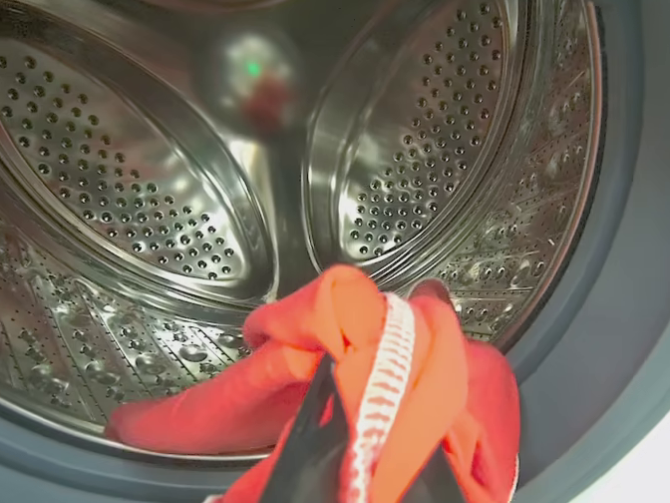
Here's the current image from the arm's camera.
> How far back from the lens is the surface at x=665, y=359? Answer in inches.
5.8
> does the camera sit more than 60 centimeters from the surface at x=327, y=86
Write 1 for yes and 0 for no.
0
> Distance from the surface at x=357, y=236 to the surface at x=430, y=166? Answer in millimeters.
105
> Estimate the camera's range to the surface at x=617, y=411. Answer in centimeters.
16.0
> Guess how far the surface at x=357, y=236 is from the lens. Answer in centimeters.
51.8
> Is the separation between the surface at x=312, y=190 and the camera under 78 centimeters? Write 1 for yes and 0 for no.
1
